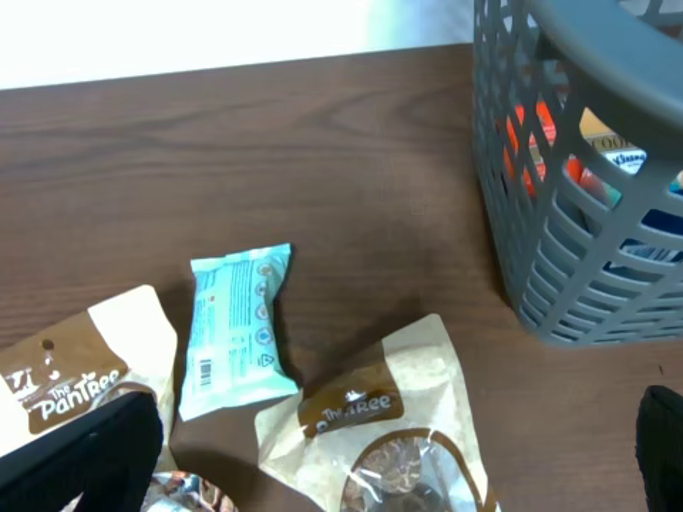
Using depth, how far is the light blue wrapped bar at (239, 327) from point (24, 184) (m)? 0.316
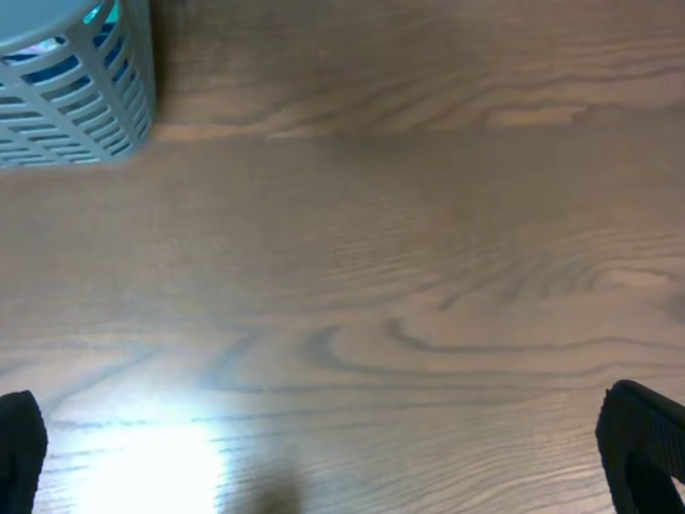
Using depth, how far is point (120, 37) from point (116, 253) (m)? 0.225
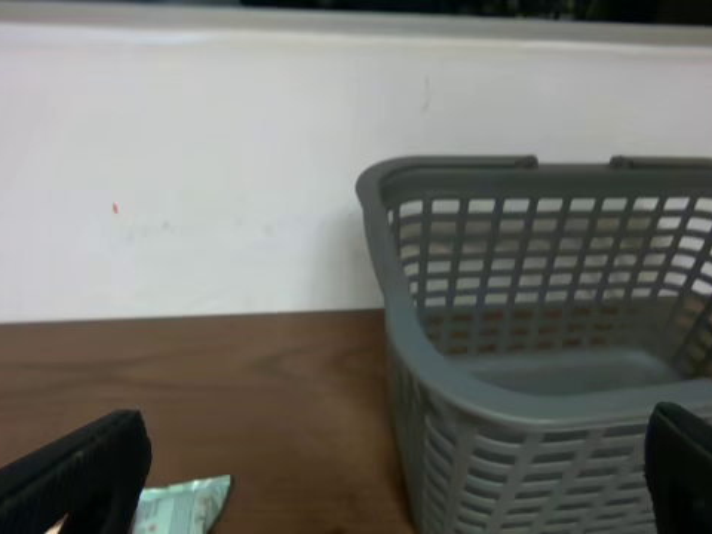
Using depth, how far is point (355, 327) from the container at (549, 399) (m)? 0.462
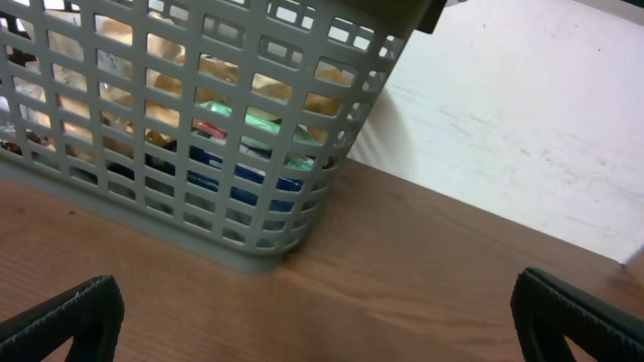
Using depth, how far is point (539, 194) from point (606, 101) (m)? 0.178
